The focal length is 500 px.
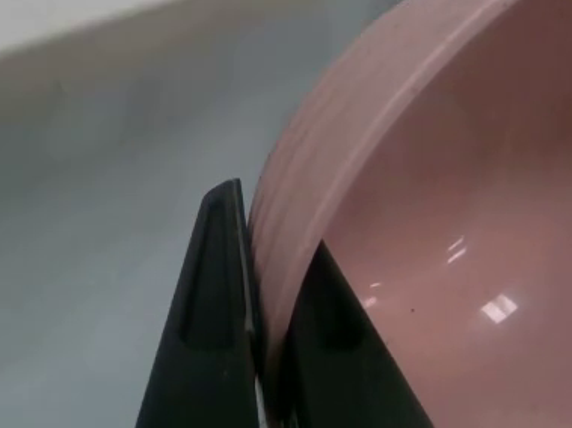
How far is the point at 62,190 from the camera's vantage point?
18.3cm

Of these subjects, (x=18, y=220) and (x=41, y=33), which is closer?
(x=41, y=33)

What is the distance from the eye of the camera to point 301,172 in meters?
0.084

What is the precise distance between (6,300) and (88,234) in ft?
0.148

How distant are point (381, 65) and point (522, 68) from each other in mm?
62

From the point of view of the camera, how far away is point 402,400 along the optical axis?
69mm

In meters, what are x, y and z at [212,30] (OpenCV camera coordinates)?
(-0.028, -0.067, 0.183)

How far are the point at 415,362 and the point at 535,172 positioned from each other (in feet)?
0.210

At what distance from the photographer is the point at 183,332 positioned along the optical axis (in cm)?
7.5

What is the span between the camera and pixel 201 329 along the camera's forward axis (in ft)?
0.247

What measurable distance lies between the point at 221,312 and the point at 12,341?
0.192 metres

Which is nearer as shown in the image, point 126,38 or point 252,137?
point 126,38

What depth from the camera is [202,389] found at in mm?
67

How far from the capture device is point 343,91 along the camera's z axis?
0.088m

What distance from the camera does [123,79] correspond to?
17.0 centimetres

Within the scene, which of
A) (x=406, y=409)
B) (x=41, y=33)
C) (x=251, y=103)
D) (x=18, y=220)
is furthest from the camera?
(x=251, y=103)

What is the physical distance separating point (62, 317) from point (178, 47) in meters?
0.147

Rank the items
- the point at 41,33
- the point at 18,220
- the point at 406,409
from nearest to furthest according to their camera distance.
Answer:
the point at 406,409, the point at 41,33, the point at 18,220

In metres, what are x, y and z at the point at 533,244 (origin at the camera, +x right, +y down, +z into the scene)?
(0.072, 0.009, 0.159)

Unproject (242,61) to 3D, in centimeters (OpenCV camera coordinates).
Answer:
(-1.9, -6.4, 21.1)

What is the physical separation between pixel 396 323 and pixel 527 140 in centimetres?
6.2

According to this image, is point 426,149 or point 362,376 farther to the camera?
point 426,149

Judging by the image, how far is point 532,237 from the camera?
0.159 meters
